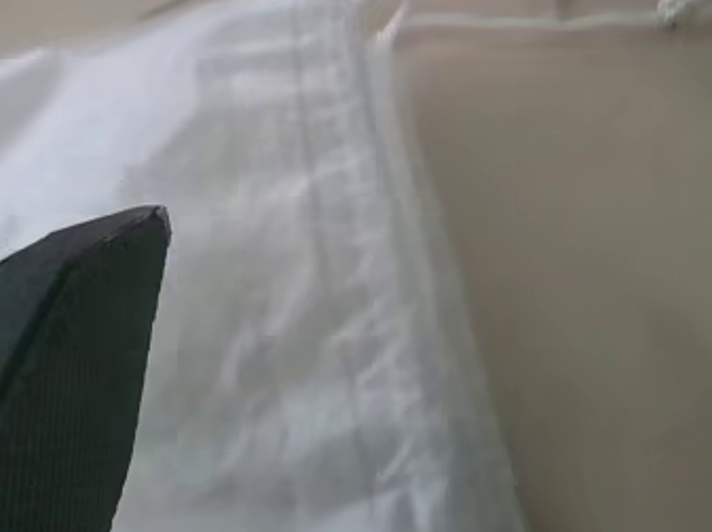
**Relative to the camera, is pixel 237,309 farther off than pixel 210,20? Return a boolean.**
false

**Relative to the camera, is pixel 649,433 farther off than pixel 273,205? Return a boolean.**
false

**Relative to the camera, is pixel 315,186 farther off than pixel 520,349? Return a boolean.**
true

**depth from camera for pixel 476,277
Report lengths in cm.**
roughly 16.2 centimetres

